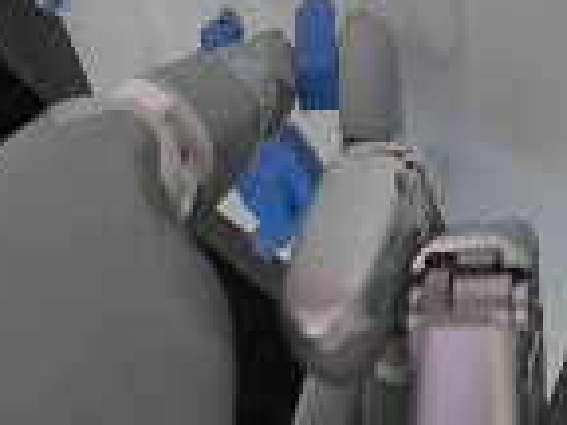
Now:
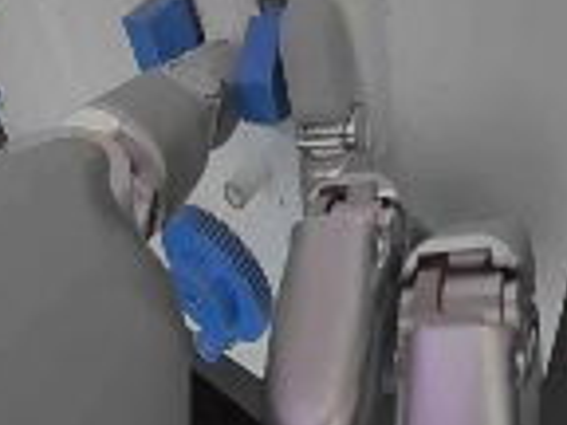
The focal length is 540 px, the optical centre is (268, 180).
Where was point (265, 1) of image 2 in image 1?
out of view
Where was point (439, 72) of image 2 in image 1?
out of view
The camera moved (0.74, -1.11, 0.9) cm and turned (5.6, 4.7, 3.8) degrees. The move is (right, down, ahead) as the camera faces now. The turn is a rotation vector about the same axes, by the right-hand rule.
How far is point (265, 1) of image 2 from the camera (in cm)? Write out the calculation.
Match in image 1: out of view, so can't triangulate
Depth by eye ≈ 13.1 cm
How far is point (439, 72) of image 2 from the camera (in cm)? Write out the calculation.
Match in image 1: out of view, so can't triangulate
Depth by eye ≈ 12.0 cm
